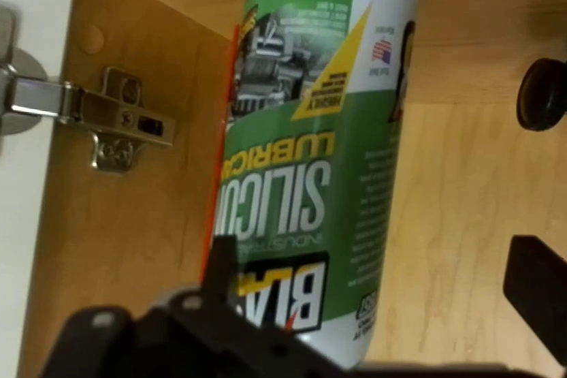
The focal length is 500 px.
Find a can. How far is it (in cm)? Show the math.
Pixel: (325, 33)
Opposite edges: (224, 137), (395, 161)
Apparent size = sqrt((395 - 224)^2 + (161 - 137)^2) = 173 px
True size ≈ 6.1 cm
Depth = focal length * true size / apparent size = 500 * 6.1 / 173 = 17.6 cm
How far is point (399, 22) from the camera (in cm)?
17.2
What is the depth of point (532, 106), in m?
0.273
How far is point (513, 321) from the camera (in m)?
0.375
